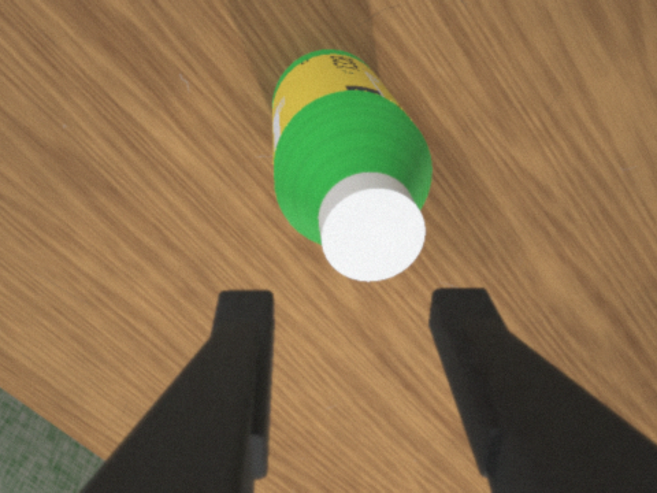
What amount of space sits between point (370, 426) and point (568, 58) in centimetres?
26.2

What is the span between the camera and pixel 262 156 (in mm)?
310

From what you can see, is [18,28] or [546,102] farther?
[546,102]

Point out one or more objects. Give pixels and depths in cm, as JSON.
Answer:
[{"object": "bottle", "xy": [349, 165], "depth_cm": 18.0}]

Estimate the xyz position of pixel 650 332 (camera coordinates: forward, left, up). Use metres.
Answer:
(0.390, -0.208, -0.055)

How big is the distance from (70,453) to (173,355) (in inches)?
16.27

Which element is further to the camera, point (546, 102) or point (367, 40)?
point (546, 102)

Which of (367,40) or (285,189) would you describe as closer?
(285,189)

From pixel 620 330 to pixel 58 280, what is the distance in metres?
0.353

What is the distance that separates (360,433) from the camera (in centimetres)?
41.1

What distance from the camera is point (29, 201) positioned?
30.9 centimetres

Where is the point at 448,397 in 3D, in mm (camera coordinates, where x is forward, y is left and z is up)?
(402, -81, -103)

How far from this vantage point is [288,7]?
0.277 meters

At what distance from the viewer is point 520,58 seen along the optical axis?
0.299m

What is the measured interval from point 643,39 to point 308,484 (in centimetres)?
35.3

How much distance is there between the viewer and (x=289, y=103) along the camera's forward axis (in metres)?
0.231

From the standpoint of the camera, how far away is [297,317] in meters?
0.360

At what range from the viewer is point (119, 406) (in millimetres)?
381
